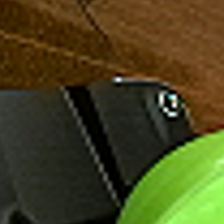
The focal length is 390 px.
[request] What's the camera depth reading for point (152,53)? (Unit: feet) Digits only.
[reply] 4.3
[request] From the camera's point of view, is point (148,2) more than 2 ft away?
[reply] Yep.
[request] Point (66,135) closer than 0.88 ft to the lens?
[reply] Nope.
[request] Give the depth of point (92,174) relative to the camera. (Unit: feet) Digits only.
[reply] 2.1
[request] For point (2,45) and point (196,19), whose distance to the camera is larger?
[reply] point (196,19)
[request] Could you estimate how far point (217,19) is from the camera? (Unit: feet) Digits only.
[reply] 5.3
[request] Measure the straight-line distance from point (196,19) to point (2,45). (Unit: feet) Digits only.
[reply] 2.8
